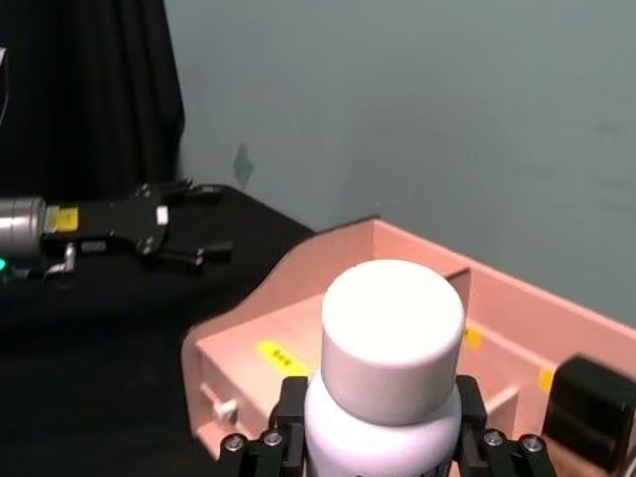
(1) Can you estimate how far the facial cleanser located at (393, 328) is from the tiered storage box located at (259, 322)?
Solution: 32.3 cm
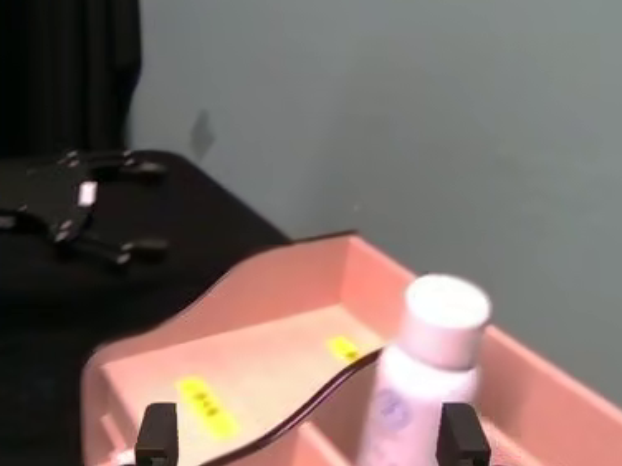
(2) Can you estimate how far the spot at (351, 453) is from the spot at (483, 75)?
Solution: 31.0 cm
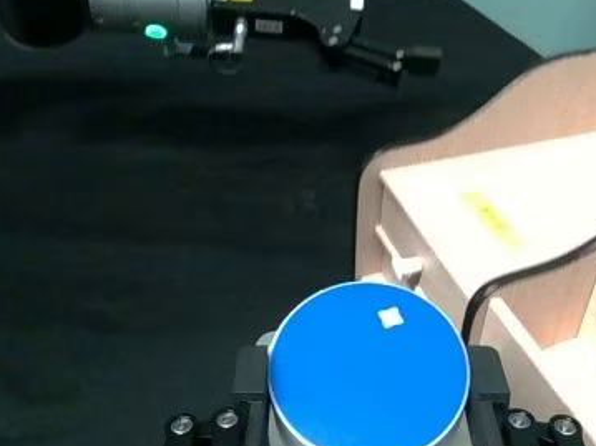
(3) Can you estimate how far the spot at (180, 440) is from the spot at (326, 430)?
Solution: 3.0 cm
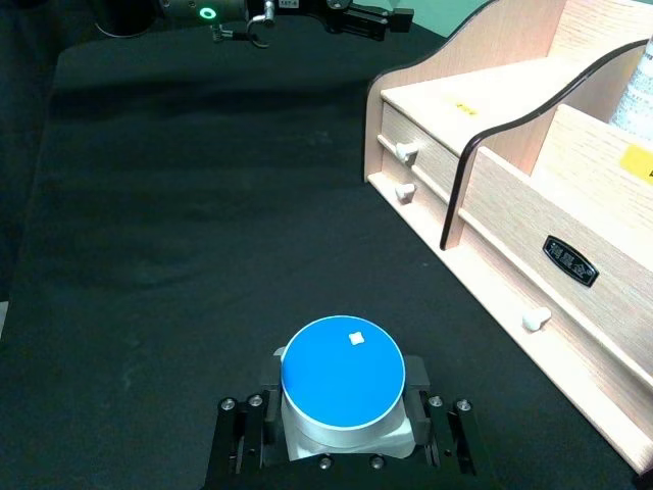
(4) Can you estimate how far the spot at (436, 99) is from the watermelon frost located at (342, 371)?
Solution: 23.1 cm
